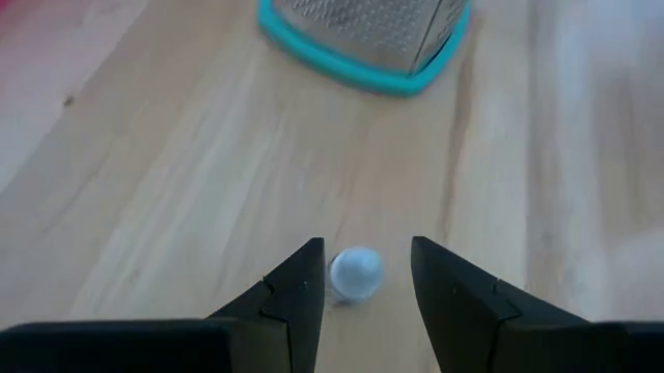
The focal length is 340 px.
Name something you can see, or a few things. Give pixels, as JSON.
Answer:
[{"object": "tiny white ball", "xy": [356, 274]}]

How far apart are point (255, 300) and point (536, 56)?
260 millimetres

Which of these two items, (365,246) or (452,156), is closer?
(365,246)

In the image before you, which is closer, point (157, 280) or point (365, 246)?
point (157, 280)

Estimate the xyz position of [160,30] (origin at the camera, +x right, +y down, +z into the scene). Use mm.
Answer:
(-97, -88, 184)

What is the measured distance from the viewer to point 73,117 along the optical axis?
155mm

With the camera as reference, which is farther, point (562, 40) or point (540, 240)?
point (562, 40)

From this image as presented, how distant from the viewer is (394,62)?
18.6 cm

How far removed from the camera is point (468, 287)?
70 millimetres

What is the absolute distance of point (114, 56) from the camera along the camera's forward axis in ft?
0.56

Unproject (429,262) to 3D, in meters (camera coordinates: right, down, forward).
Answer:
(0.025, 0.019, 0.088)

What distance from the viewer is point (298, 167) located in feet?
0.55

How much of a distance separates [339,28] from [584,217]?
0.561 ft

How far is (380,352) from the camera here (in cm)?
14.0

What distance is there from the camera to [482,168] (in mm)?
188

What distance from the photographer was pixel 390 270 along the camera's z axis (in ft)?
0.51

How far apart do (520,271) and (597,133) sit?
121mm

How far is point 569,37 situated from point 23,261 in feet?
1.16
